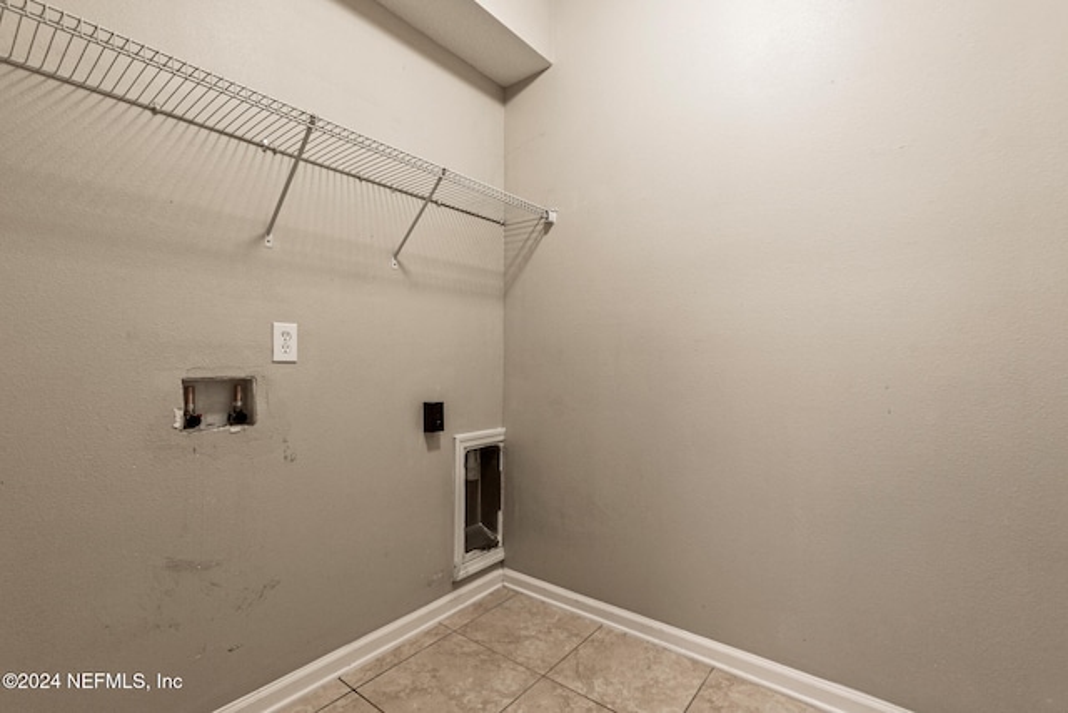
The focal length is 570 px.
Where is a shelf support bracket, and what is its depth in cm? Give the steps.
Position in the image: (289, 182)
Opposite edges: (264, 246), (312, 117)
Size in pixels = √((312 - 264)² + (246 - 117)²) = 138 px
True size ≈ 37.7 cm
Depth = focal length · true size / size in pixels = 570 · 37.7 / 138 = 155.7 cm
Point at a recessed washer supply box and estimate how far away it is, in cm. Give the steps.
Position in the image: (217, 403)
Opposite edges: (182, 406), (254, 398)
Size in pixels = √((254 - 182)² + (406 - 398)²) = 72 px
True size ≈ 19.1 cm
Depth = focal length · true size / size in pixels = 570 · 19.1 / 72 = 151.2 cm
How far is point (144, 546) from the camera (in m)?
1.368
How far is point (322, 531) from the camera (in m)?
1.695
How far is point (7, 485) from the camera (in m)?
1.207
